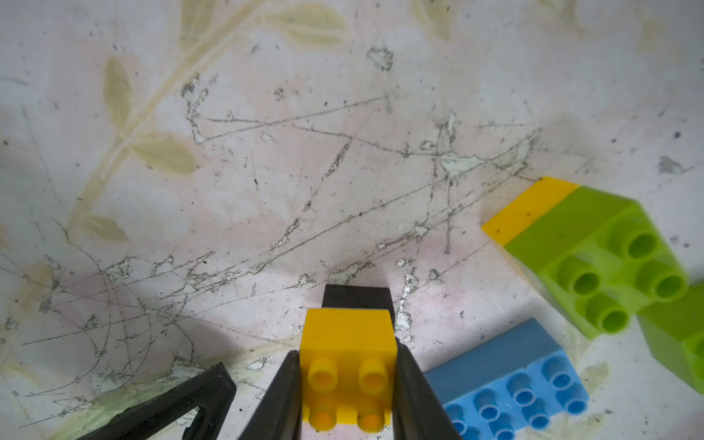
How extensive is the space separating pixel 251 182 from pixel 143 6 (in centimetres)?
7.0

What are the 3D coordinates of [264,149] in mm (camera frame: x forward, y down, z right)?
(107, -28, -37)

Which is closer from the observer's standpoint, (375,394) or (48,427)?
(375,394)

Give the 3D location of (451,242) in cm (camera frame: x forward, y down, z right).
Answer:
(11.8, 1.0, 4.5)

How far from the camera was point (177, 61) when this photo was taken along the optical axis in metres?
0.097

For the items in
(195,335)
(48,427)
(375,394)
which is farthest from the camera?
(48,427)

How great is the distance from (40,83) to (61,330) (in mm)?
120

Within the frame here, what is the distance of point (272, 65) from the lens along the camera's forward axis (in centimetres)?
9.8

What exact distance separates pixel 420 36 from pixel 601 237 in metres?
0.084

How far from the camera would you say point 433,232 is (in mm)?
117

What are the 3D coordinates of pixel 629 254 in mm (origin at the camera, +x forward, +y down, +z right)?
(74, 9, 76)

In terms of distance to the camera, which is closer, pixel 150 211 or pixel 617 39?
pixel 617 39

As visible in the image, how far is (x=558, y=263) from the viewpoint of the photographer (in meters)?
0.079

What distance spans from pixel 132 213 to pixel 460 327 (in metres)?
0.166

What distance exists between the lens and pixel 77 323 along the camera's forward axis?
13.5cm

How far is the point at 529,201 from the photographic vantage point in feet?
0.341

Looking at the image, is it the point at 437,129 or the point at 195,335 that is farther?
the point at 195,335

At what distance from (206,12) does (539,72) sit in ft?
0.412

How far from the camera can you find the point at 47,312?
0.133m

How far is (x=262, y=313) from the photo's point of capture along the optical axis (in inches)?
5.15

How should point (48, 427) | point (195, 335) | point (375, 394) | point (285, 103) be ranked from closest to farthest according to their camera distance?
point (375, 394) → point (285, 103) → point (195, 335) → point (48, 427)

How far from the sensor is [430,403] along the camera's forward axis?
0.070m

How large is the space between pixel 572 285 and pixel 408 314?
0.069m
